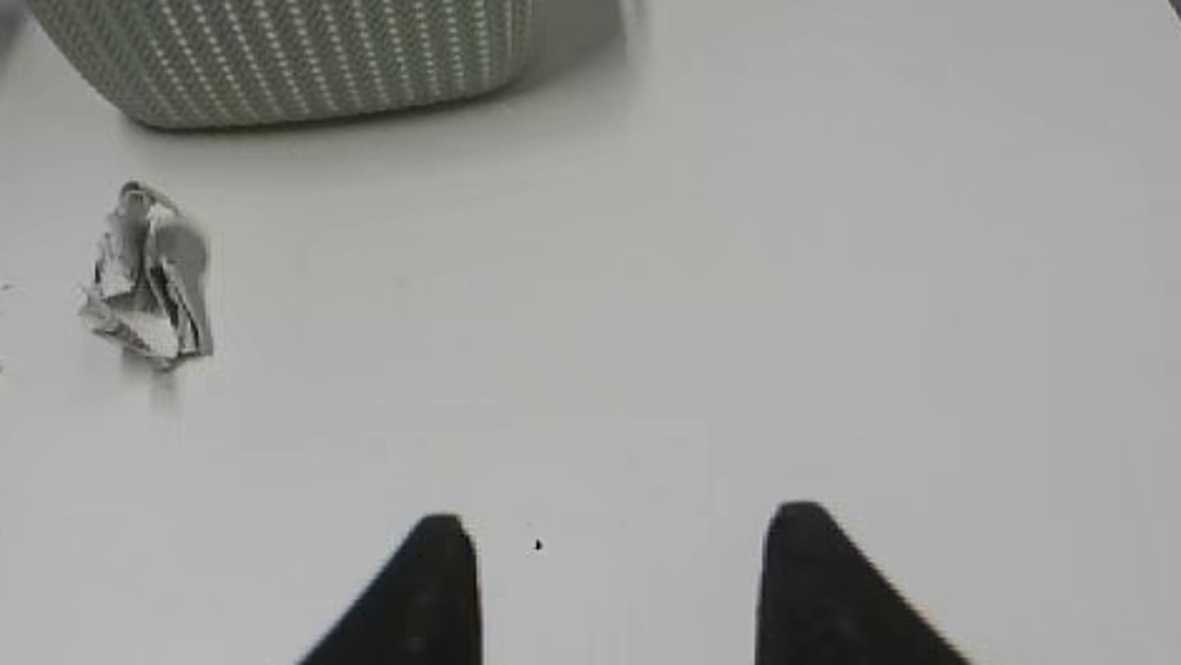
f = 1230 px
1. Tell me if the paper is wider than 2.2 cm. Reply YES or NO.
YES
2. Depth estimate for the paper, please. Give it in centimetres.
43.5 cm or so.
